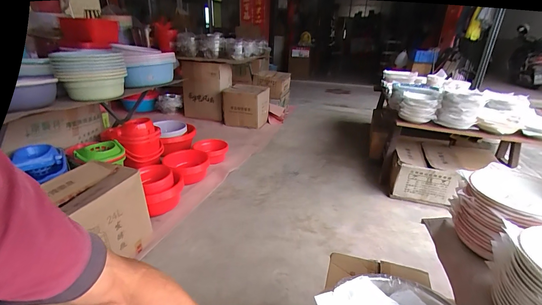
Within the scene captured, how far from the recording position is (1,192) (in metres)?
0.222

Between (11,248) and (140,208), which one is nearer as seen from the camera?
(11,248)

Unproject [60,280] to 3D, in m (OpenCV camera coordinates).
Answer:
(-0.191, 0.116, 0.252)

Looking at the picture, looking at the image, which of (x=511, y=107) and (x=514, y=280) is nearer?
(x=514, y=280)

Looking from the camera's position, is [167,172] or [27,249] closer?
[27,249]

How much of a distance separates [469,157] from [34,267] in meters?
2.316

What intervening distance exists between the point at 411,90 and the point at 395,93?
11.4 cm

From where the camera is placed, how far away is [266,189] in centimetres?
195.8

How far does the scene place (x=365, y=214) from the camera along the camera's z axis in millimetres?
1768

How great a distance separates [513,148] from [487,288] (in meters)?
1.674

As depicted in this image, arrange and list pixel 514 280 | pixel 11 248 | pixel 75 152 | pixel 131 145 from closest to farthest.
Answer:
pixel 11 248 → pixel 514 280 → pixel 75 152 → pixel 131 145

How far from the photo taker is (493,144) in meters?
2.055

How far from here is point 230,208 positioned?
1.776 meters

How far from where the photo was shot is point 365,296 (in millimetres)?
586

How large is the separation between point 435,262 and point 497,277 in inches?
34.76

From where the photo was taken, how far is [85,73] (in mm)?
1264

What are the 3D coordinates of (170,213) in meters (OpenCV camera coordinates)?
(-0.599, 0.362, 1.657)

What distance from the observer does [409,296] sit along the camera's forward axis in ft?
1.912

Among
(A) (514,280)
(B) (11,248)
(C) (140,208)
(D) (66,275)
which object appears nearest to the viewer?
(B) (11,248)

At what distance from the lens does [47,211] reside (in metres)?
0.255

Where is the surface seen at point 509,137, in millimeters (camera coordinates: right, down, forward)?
(1499, -95, 1740)

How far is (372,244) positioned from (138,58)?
157.6cm

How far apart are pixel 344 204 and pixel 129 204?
127.3cm
